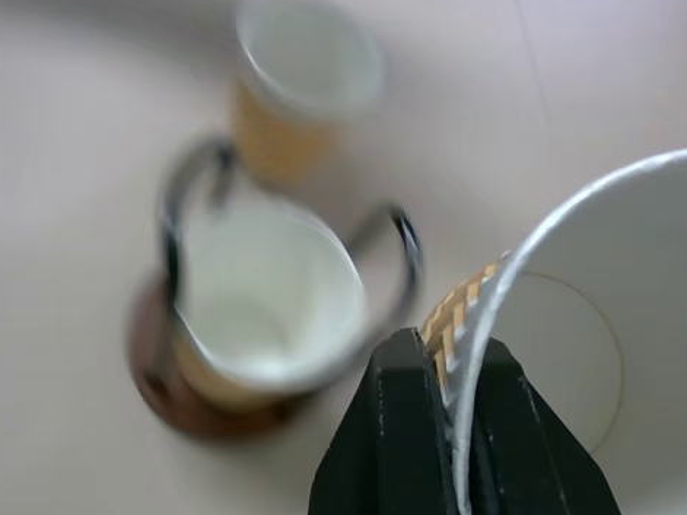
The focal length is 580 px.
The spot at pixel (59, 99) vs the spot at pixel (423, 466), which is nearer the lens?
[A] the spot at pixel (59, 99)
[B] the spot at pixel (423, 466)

[B]

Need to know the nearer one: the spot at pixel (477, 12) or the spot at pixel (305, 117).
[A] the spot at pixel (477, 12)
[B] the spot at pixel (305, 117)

[B]

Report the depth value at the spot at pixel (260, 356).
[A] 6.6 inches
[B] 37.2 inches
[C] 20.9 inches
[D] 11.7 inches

[D]

